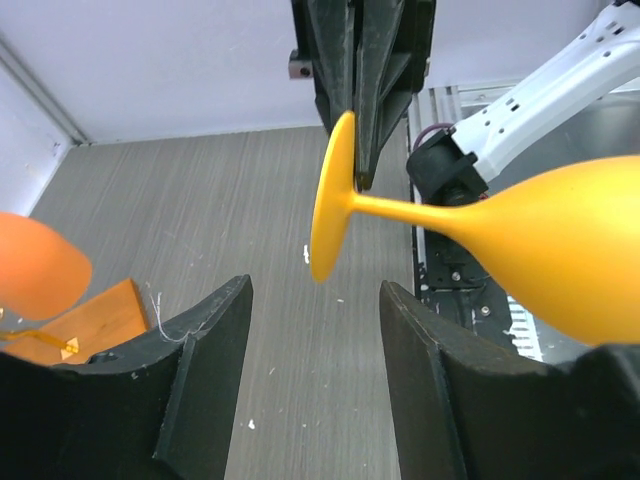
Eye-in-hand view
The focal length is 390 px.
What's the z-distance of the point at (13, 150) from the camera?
73.8 centimetres
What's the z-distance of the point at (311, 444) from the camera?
43.0 centimetres
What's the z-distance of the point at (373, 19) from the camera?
16.1 centimetres
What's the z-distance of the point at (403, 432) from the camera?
10.4 centimetres
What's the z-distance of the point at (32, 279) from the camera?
33.9 centimetres
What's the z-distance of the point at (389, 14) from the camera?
16.0 centimetres
